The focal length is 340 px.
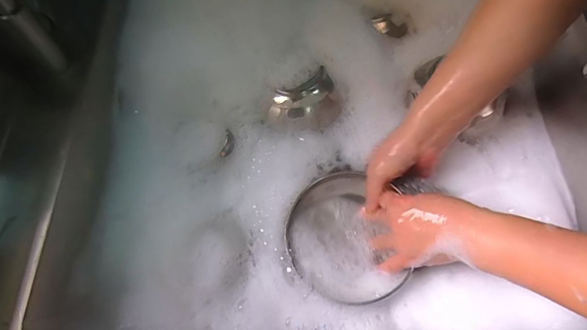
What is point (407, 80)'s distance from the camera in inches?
17.62

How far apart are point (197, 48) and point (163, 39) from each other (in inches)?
1.72

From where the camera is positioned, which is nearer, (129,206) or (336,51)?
(129,206)

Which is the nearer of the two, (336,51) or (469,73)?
(469,73)

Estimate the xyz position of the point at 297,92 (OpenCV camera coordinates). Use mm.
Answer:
(5, -92, 432)

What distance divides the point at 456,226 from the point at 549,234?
6.9 cm

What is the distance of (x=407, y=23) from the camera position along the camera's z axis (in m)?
0.451

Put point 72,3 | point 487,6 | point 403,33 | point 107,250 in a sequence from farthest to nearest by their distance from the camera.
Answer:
point 403,33 > point 72,3 > point 107,250 > point 487,6

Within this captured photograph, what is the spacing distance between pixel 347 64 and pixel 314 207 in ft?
0.638

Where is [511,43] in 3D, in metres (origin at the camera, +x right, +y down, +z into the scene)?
(0.200, -0.111, 0.310)

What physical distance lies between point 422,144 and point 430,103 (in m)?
0.043

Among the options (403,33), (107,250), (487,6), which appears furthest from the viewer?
(403,33)

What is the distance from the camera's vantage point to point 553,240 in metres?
0.266

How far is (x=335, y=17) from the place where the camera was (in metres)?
0.458

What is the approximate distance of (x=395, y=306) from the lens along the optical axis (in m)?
0.368

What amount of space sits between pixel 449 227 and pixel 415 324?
11.8 cm

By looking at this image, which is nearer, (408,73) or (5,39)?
(5,39)

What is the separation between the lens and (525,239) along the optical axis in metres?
0.278

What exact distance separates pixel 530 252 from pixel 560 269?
22 millimetres

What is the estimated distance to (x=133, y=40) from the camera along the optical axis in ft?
1.384

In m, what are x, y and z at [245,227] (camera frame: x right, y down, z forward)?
(-0.057, 0.074, 0.403)

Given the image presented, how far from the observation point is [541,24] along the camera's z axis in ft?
0.980

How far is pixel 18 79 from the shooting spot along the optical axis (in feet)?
1.123
